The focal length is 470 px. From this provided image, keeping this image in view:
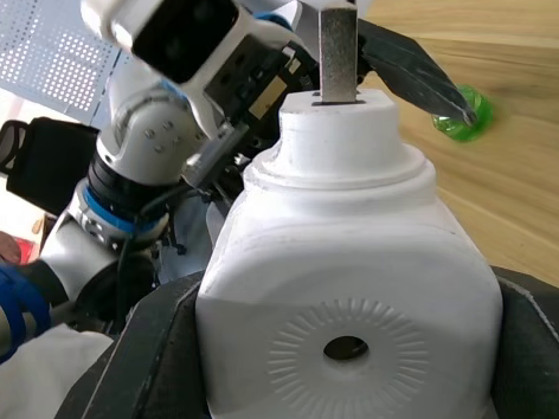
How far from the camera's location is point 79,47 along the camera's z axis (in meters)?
1.214

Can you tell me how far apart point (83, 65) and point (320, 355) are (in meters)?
1.321

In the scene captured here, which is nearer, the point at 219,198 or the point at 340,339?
the point at 340,339

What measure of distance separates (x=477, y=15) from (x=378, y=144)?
18.20 inches

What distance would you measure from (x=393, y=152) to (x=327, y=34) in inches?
0.96

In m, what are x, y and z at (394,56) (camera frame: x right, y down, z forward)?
(0.047, -0.062, 0.188)

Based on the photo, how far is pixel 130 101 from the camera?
0.276 metres

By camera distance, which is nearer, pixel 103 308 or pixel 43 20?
pixel 103 308

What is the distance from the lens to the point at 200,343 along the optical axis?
0.276 ft

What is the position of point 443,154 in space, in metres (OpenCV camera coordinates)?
(0.153, -0.050, 0.427)

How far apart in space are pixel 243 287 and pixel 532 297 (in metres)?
0.048

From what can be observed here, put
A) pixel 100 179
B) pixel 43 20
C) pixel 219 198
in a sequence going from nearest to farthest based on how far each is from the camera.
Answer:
pixel 219 198 < pixel 100 179 < pixel 43 20

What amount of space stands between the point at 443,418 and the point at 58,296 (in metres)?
0.302

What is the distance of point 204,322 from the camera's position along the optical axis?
0.081 m

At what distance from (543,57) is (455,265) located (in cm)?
38.0

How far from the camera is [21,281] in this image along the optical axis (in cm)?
31.3

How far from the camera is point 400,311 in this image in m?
0.077

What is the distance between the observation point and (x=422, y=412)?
0.086m

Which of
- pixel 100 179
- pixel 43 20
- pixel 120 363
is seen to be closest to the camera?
pixel 120 363

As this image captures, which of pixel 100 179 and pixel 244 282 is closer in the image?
pixel 244 282

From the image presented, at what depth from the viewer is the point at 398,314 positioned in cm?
7.8

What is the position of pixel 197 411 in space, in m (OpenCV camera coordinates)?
(-0.015, 0.038, 0.085)

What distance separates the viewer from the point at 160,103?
277 mm
